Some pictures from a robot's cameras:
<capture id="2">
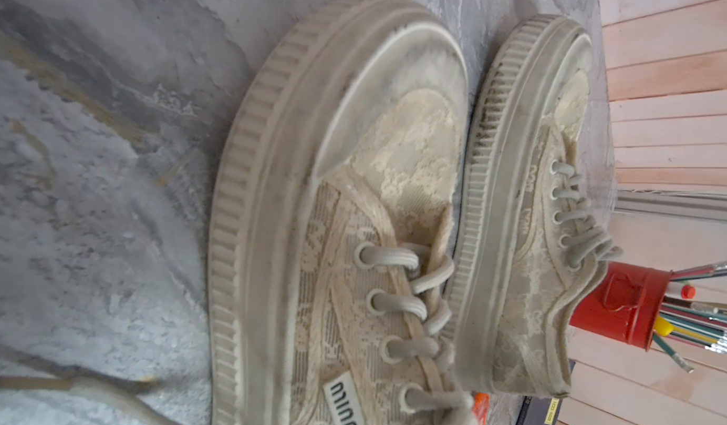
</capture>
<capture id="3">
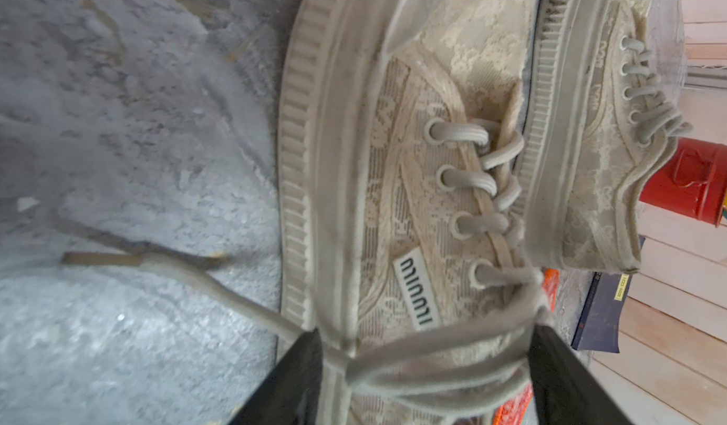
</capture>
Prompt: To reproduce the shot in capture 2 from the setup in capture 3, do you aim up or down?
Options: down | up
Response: up

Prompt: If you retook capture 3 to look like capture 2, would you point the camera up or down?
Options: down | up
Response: up

